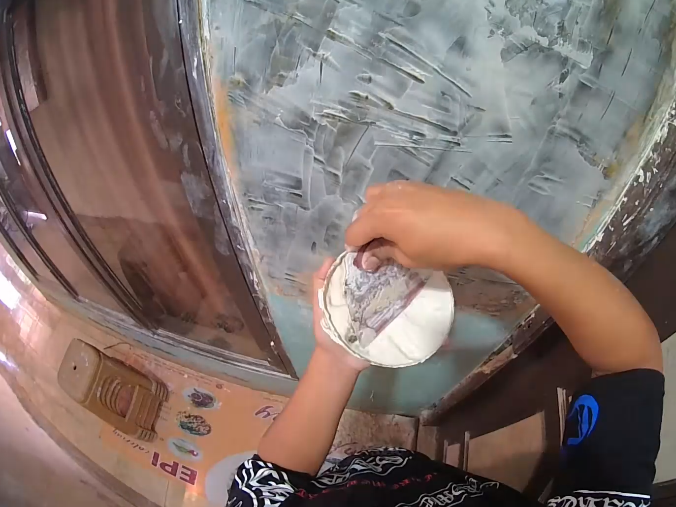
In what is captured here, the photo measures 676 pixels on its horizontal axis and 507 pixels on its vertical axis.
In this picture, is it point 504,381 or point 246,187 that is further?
point 504,381

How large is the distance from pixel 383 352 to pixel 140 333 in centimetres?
152.1

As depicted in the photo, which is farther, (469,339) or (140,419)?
(140,419)

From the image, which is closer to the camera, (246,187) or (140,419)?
(246,187)

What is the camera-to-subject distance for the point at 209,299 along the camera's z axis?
1686 millimetres

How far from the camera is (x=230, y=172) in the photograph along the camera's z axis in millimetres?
428

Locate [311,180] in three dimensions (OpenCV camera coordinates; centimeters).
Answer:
(-3.7, -10.2, 41.2)

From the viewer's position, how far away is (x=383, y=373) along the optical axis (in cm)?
97.0

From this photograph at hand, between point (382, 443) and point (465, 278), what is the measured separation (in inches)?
47.01

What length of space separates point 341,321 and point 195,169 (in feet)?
1.123

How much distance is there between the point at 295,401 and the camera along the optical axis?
343 mm

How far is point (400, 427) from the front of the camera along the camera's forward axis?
1341 mm

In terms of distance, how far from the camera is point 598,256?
0.331 metres

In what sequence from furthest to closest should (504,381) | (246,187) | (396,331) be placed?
(504,381) > (246,187) > (396,331)

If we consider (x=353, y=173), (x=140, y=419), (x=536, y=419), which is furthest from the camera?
(x=140, y=419)

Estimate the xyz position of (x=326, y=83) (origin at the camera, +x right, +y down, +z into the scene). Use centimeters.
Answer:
(-1.7, -19.0, 30.1)

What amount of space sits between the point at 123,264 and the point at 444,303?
5.633 feet

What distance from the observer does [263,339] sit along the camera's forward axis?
920mm

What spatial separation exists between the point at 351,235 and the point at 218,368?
1.508 metres

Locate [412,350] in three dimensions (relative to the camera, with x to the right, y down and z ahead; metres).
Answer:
(0.081, 0.107, 0.315)

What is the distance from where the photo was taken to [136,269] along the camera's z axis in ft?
4.569

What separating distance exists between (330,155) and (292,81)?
109 millimetres

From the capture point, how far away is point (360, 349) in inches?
12.40
